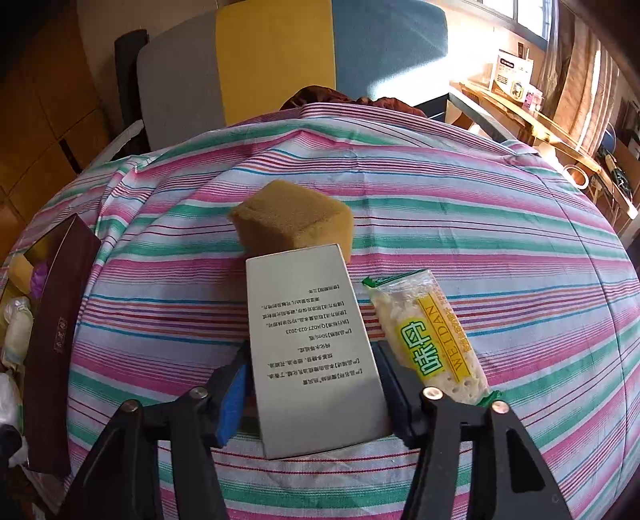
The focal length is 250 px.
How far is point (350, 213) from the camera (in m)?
0.138
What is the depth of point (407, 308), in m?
0.137
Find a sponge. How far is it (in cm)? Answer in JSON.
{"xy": [285, 217], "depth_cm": 13.9}
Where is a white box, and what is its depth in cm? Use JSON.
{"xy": [319, 391], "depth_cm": 8.7}
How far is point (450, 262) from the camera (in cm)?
17.6
